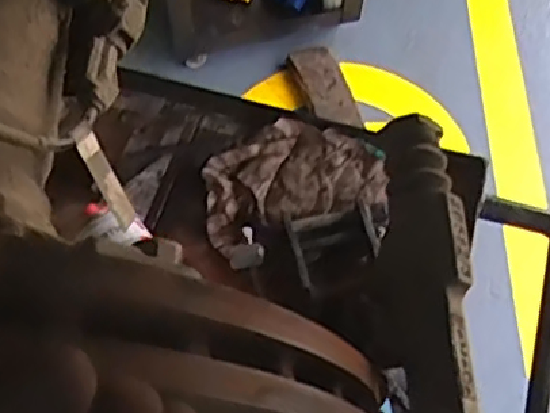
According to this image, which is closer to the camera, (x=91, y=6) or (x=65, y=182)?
(x=91, y=6)

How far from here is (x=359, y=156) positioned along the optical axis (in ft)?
2.42

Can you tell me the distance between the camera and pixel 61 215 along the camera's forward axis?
2.312 feet

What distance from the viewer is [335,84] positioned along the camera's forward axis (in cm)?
170.8

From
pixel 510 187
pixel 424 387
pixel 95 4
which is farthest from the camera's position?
pixel 510 187

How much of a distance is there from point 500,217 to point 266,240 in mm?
227

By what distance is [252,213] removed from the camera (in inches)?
27.99

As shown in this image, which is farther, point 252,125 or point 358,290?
point 252,125

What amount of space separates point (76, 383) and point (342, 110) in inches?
63.56

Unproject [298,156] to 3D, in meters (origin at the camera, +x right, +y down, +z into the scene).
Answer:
(0.023, -0.049, 0.738)

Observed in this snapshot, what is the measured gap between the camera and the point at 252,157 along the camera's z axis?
29.35 inches

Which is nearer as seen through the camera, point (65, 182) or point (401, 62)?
point (65, 182)

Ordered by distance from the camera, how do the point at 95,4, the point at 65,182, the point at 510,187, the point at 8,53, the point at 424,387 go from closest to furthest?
the point at 424,387 → the point at 8,53 → the point at 95,4 → the point at 65,182 → the point at 510,187

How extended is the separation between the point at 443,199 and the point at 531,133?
159.6cm

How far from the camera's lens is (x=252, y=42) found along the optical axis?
6.025 feet

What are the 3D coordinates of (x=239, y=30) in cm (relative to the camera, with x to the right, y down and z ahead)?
(-8.7, -42.7, 181.9)

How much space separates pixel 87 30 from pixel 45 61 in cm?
3.3

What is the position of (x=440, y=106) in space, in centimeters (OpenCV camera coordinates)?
(39.1, -23.6, 175.6)

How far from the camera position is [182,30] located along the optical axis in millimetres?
1702

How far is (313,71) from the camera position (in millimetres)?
1729

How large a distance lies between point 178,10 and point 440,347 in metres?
1.53

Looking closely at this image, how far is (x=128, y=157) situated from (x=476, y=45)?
1292mm

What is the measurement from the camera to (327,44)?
5.947 feet
